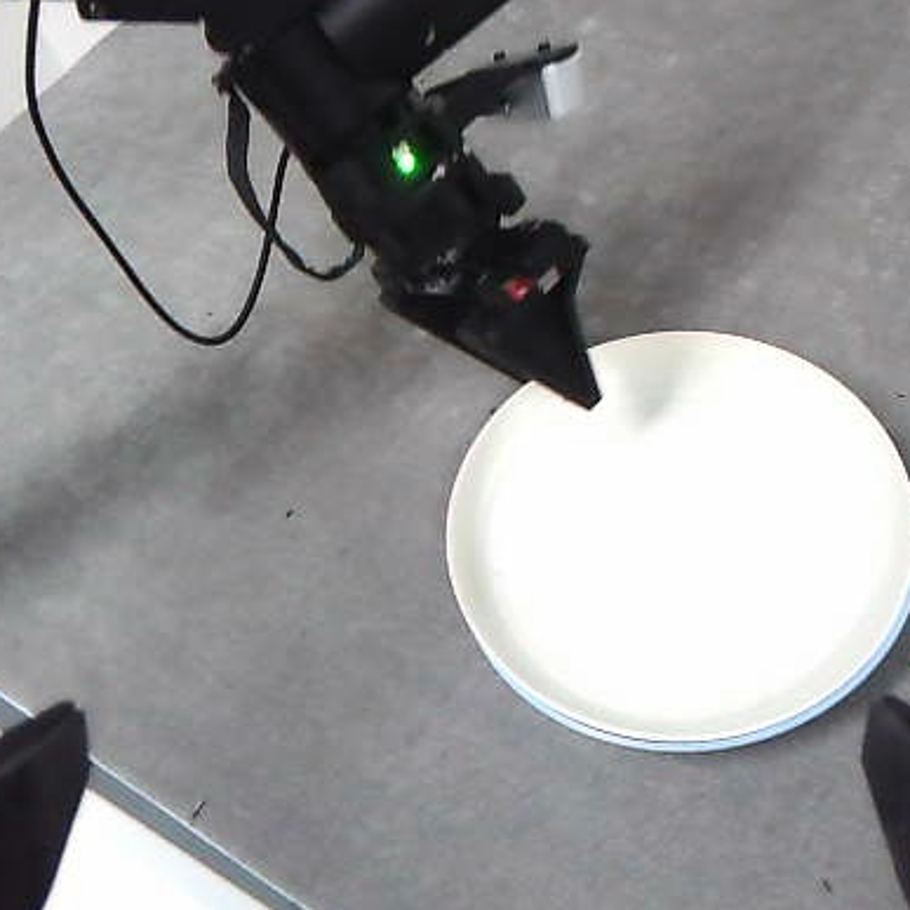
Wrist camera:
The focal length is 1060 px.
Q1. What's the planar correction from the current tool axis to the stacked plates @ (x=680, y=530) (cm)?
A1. Right by 9.5 cm; down by 12.8 cm

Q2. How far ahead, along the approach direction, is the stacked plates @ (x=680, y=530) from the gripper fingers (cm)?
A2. 34.6 cm

